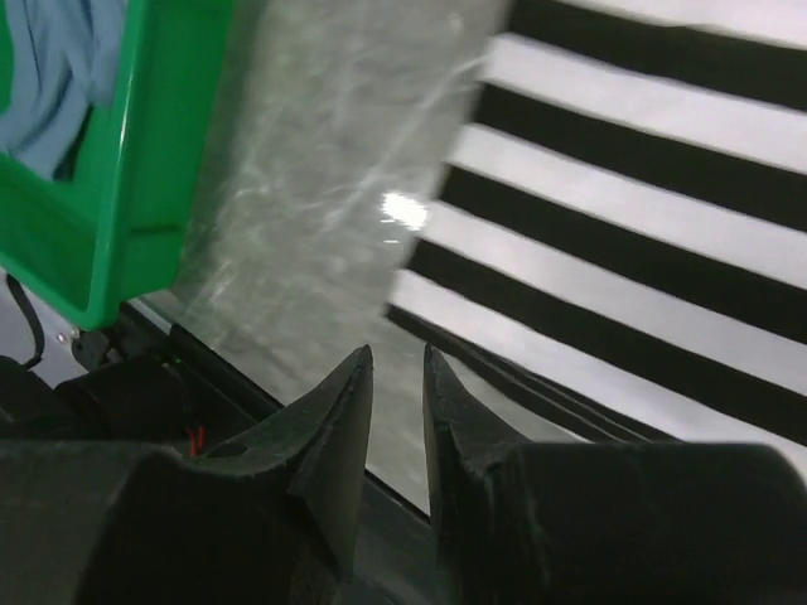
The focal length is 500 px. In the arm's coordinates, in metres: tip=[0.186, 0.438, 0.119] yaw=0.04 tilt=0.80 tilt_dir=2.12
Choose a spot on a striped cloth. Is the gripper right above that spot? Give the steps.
Striped cloth: at (609, 259)
Going straight down, the gripper lands at: (499, 301)
Offset right in the picture ≈ 0.049 m
Offset up in the picture ≈ 0.023 m
Picture right, in the arm's axes = (cos(yaw), sin(yaw)) = (cos(0.04), sin(0.04)) = (0.999, 0.040)
Picture up, in the arm's axes = (-sin(yaw), cos(yaw)) = (-0.040, 0.999)
Move = offset right × picture right + offset up × picture up = 0.049 × (0.999, 0.040) + 0.023 × (-0.040, 0.999) = (0.048, 0.025) m
Goal = tip + move = (0.186, 0.438) + (0.048, 0.025) = (0.234, 0.463) m
Length of the move = √(0.048² + 0.025²) = 0.054 m
Lined up (within 0.02 m)? 0.054 ≥ 0.02, so no
